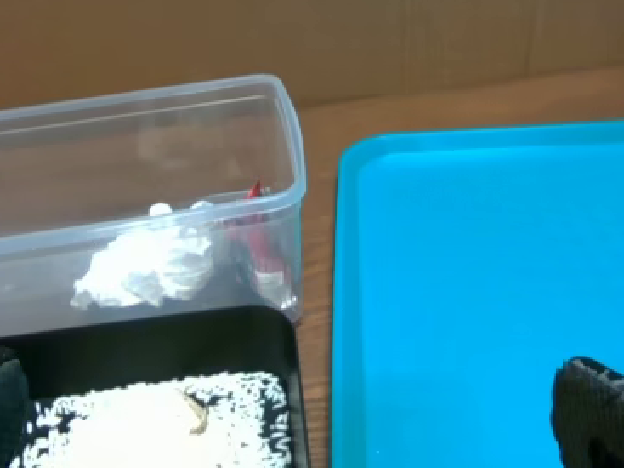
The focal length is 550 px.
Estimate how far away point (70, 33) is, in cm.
56.2
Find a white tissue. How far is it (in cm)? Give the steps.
Location: (152, 266)
Edges: (90, 268), (214, 265)
Size in pixels = √((214 − 90)² + (268 − 265)²) = 124 px
Actual size ≈ 6.3 cm
Distance from the camera = focal length × actual size ÷ size in pixels = 550 × 6.3 ÷ 124 = 27.9 cm
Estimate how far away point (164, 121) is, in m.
0.426
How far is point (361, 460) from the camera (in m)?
0.254
